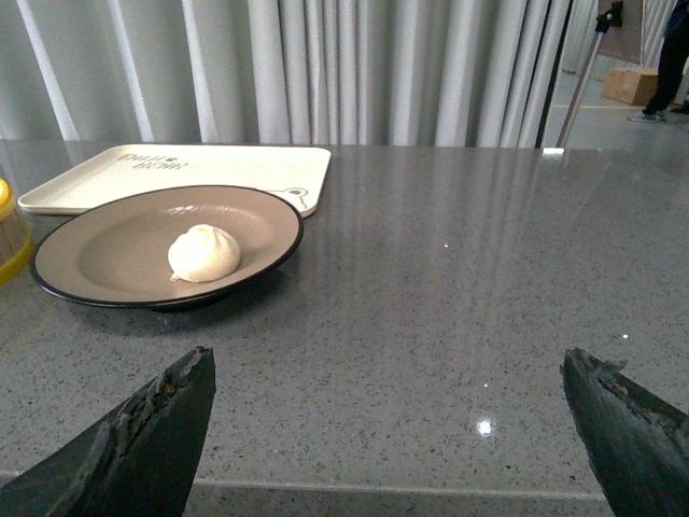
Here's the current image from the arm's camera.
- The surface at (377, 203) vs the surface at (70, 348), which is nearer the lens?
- the surface at (70, 348)
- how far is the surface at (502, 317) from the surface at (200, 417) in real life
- 310 mm
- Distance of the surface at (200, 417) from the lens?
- 91 mm
